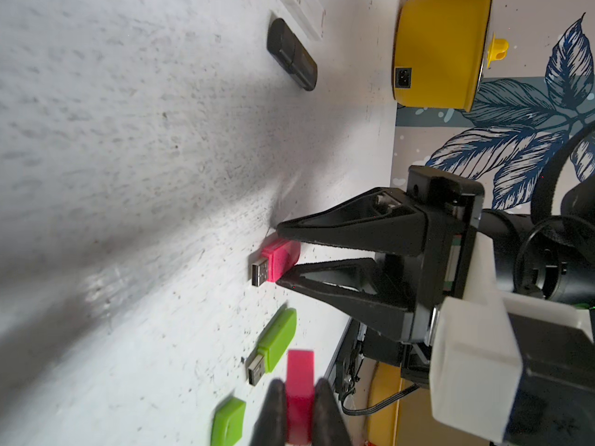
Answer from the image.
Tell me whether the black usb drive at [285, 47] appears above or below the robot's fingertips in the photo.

above

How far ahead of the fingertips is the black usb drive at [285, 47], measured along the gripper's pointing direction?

about 11.4 centimetres

